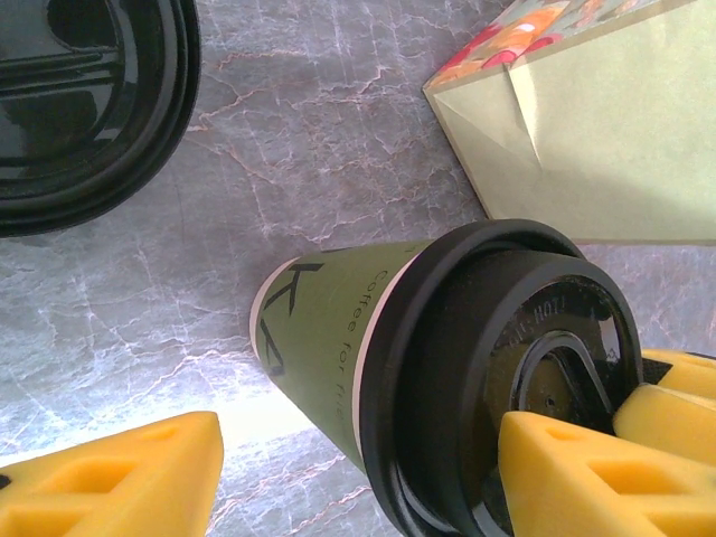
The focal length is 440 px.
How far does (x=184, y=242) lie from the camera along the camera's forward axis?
17.1 centimetres

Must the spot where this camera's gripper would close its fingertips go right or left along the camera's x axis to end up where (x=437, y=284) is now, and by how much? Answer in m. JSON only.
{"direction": "right", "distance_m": 0.018}

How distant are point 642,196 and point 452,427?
0.154 metres

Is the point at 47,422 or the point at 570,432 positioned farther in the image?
the point at 47,422

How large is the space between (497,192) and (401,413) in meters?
0.184

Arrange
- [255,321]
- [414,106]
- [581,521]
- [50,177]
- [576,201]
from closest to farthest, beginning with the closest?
[581,521]
[50,177]
[255,321]
[576,201]
[414,106]

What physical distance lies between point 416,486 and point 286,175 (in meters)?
0.140

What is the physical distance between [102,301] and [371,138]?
0.139m

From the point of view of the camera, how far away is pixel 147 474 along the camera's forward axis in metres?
0.065

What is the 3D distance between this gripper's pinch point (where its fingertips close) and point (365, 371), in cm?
1.3

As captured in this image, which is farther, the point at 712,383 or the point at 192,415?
the point at 712,383

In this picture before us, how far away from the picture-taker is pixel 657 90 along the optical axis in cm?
15.5

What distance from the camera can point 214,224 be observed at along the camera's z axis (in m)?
0.177

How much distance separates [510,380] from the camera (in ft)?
0.317

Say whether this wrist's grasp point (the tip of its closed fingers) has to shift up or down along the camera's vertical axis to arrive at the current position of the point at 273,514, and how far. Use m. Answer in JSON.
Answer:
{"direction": "down", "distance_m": 0.079}

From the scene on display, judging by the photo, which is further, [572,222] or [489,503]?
[572,222]

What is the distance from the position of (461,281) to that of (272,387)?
0.125 m

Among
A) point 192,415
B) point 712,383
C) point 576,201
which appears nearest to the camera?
point 192,415

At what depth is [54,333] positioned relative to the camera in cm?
14.9

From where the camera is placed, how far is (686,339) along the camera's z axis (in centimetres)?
47.3

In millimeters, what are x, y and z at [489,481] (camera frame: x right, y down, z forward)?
(28, 44, 90)

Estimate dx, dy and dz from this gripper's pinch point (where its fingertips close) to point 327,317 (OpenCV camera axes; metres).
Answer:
(-0.008, -0.022, 0.026)

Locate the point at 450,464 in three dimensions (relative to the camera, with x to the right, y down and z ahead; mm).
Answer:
(19, 38, 85)

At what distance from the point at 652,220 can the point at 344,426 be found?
16.0cm

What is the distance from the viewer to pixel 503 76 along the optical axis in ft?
0.634

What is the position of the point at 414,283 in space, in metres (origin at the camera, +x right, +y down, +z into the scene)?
(0.014, 0.003, 0.098)

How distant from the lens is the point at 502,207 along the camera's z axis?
0.251m
